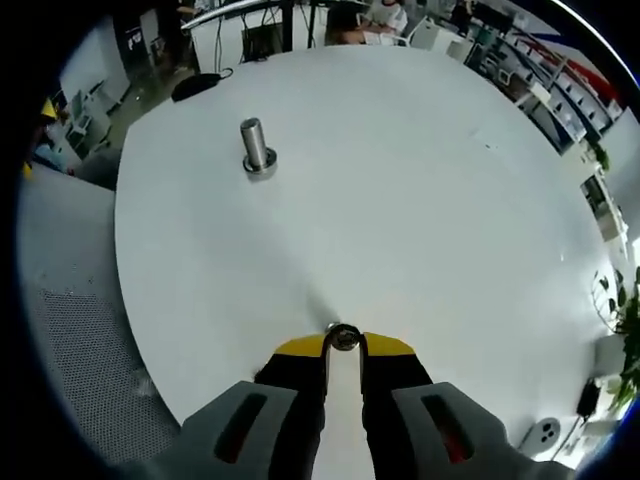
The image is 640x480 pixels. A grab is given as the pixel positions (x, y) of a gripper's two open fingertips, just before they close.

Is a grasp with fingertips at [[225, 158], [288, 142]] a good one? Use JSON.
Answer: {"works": true}

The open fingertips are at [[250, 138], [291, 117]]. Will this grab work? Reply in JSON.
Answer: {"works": false, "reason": "finger_hits_object"}

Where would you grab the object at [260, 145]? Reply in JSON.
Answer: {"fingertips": [[236, 149], [276, 145]]}

